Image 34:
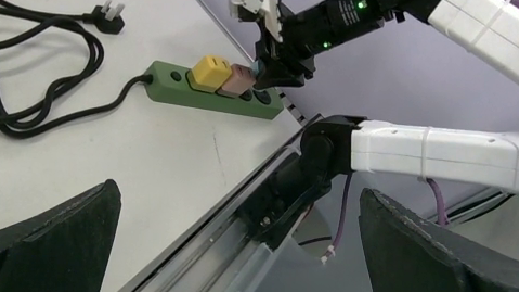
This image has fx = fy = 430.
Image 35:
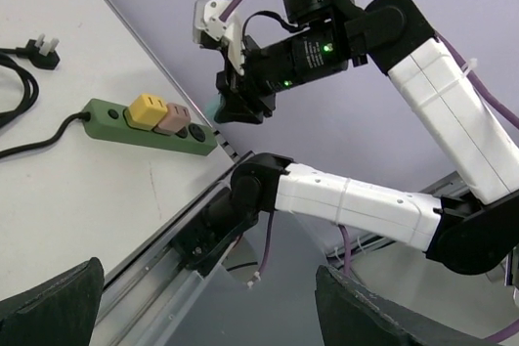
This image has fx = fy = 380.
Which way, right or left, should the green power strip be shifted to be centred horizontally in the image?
Right
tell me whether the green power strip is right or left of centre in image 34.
Left
